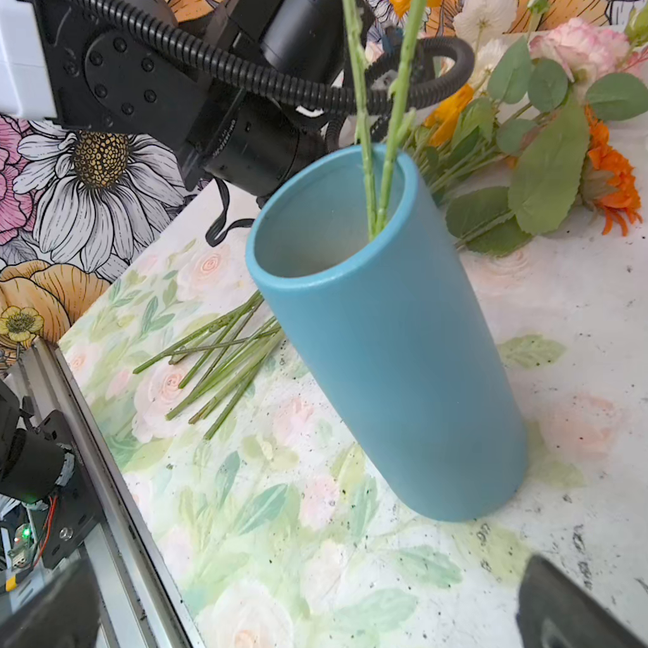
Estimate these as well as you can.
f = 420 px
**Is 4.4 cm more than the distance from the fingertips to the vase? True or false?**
false

